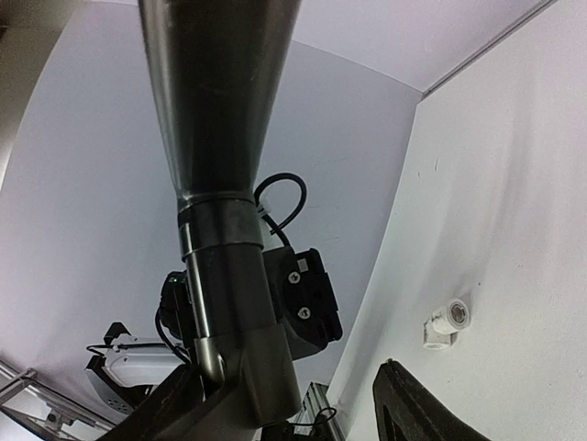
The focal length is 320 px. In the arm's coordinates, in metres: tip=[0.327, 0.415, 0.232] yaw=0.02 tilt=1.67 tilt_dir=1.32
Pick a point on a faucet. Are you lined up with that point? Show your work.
Faucet: pixel (220, 138)
Where the gripper would land, going straight down: (294, 379)
Error right in the image ~ 0.063 m (measured in the arm's xy plane; from this camera angle, the point appears left of the landing spot)
Error up in the image ~ -0.012 m (measured in the arm's xy plane; from this camera angle, the point appears above the landing spot)
Image right, in the arm's axes = (cos(yaw), sin(yaw)) = (cos(0.02), sin(0.02)) = (1.000, 0.020)
Image up, in the arm's axes = (-sin(yaw), cos(yaw)) = (-0.020, 1.000)
Move = error right * image right + error up * image up = 0.063 * (1.000, 0.020) + (-0.012) * (-0.020, 1.000) = (0.063, -0.011) m
Target = tip + move = (0.327, 0.415) + (0.063, -0.011) = (0.390, 0.404) m
Length of the move = sqrt(0.063**2 + (-0.011)**2) = 0.064 m
Lined up (within 0.02 m)? 0.064 >= 0.02, so no
